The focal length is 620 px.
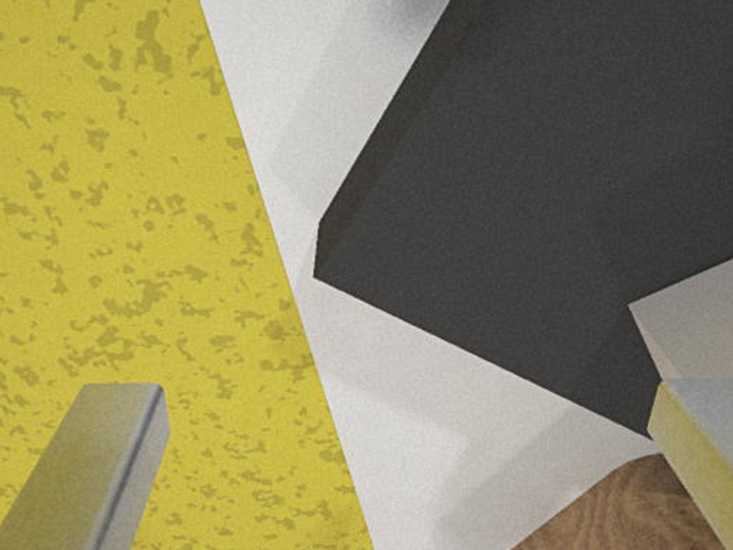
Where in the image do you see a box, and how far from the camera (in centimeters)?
(568,158), 14.1 centimeters

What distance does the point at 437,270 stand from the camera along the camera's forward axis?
0.155m

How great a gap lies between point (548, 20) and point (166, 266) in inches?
5.13

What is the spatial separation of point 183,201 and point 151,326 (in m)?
0.048

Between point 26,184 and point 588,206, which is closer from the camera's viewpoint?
point 588,206

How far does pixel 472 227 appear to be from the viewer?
14.9cm

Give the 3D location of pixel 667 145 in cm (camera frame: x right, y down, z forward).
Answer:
(6.7, -2.9, 14.0)

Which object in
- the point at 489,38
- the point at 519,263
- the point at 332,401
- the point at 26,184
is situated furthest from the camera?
the point at 332,401

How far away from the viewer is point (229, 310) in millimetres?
202

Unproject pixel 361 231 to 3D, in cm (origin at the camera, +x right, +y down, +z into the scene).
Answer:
(-0.1, -1.0, 14.9)

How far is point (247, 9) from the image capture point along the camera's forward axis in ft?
0.508

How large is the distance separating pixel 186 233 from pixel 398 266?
2.86 inches

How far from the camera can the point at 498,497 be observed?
0.806 ft

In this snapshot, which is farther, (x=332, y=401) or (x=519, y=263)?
(x=332, y=401)

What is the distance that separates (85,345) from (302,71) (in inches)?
4.74

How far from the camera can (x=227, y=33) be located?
15.8 centimetres

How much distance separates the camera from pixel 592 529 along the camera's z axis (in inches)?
9.17

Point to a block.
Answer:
(726, 329)

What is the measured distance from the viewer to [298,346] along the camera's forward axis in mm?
209
